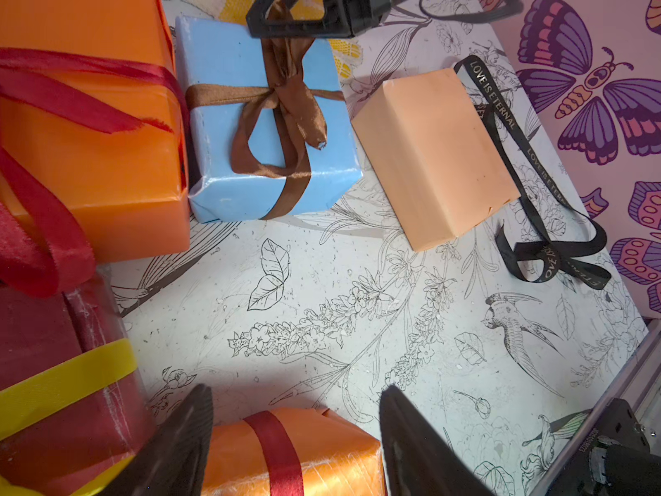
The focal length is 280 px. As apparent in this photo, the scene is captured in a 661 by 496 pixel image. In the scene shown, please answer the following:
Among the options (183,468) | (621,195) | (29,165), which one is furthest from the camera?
(621,195)

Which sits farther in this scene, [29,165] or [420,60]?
[420,60]

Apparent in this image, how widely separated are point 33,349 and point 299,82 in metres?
0.22

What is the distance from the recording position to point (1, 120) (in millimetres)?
105

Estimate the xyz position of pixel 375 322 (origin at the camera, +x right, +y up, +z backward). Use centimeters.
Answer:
(4.4, -7.3, -30.0)

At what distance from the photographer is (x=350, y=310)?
0.29 m

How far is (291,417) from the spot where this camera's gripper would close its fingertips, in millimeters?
131

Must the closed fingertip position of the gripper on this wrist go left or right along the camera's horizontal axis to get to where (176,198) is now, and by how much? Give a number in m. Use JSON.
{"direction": "left", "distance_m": 0.069}

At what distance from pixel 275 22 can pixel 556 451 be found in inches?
20.59

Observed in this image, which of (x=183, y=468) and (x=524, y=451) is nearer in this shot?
(x=183, y=468)

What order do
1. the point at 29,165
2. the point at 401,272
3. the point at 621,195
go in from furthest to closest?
the point at 621,195 > the point at 401,272 > the point at 29,165

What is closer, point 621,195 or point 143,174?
point 143,174

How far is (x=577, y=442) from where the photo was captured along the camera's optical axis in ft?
1.28

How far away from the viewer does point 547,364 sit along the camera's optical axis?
1.321 ft

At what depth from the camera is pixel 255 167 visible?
0.611ft

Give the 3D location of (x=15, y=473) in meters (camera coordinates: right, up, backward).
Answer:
(-0.142, -0.096, -0.110)

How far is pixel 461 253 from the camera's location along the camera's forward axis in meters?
0.38

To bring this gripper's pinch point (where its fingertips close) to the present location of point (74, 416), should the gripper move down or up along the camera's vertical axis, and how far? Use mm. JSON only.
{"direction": "down", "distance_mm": 29}

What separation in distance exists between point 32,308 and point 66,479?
78 millimetres

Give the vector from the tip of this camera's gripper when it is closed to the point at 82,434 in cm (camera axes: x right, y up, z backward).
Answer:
(-11.0, -3.7, -2.9)

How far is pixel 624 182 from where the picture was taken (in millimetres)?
531

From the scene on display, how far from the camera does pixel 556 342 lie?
0.42m

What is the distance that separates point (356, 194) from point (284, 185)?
0.442 feet

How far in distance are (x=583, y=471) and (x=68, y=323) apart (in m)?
0.54

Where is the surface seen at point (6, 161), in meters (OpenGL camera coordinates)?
(-0.134, 0.033, -0.099)

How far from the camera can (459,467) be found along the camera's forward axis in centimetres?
7.1

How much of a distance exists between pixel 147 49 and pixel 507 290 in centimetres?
45.3
